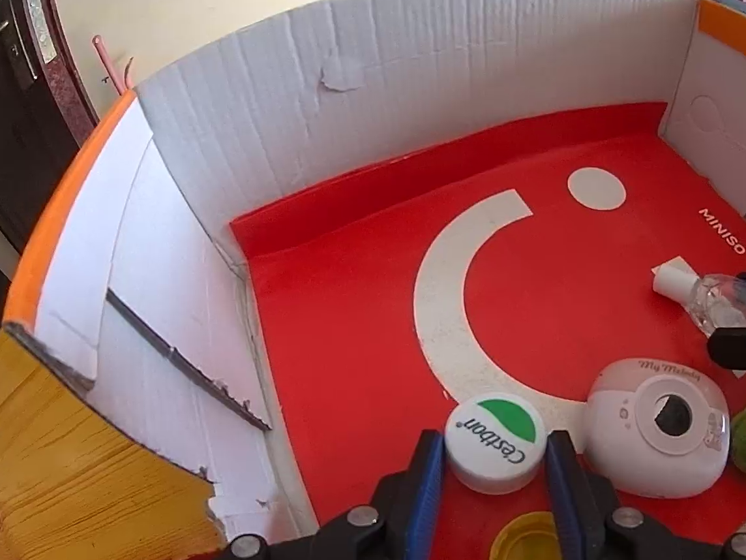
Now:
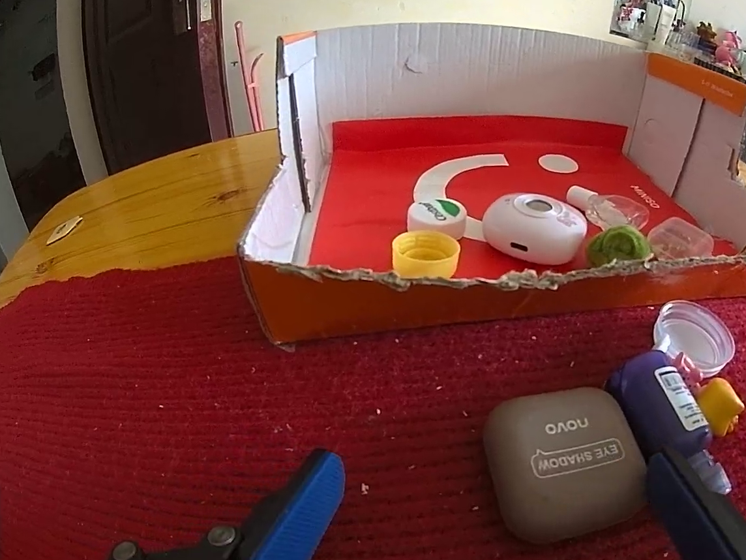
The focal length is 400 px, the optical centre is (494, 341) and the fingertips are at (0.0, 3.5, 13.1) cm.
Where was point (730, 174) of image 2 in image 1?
out of view
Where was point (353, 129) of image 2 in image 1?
[266, 220]
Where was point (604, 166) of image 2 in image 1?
[653, 174]
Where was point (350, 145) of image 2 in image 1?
[271, 244]
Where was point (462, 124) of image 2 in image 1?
[441, 156]
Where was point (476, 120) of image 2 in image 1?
[461, 144]
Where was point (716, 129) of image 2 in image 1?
out of view
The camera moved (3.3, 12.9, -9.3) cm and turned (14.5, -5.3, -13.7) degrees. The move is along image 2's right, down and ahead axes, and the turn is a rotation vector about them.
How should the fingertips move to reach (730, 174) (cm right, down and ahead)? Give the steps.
Match in image 1: out of view, so can't triangulate
Depth ≈ 22.0 cm
Right of the camera ≈ 16.0 cm
Down from the camera ≈ -11.3 cm
From the fingertips = (right, down, depth) − fingertips = (16.0, -11.3, 22.0) − (0.0, 3.5, 13.1) = (16.0, -14.8, 8.9) cm
Between the fingers? no
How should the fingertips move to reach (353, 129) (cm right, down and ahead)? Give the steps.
Match in image 1: (266, 220)
Lens distortion: too large to triangulate
Depth ≈ 26.3 cm
Right of the camera ≈ -10.9 cm
Down from the camera ≈ -16.3 cm
From the fingertips = (right, down, depth) − fingertips = (-10.9, -16.3, 26.3) − (0.0, 3.5, 13.1) = (-10.9, -19.8, 13.2) cm
Between the fingers? no
